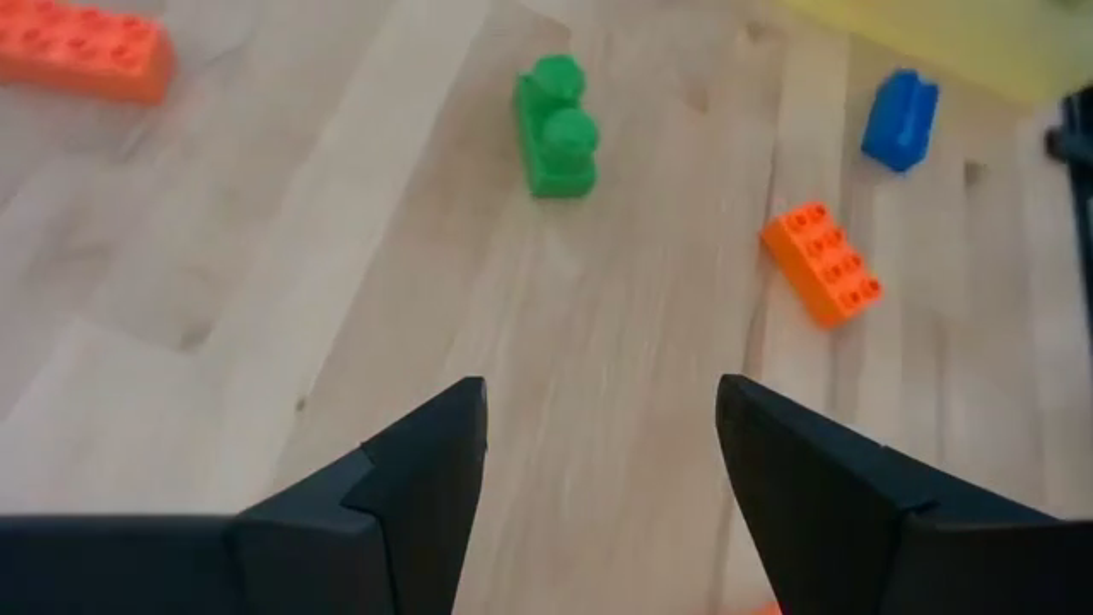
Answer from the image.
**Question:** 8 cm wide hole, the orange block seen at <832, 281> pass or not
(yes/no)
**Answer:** yes

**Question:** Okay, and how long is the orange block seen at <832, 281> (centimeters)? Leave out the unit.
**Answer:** 6.3

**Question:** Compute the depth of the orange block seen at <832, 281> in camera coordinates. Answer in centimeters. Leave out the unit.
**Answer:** 28.6

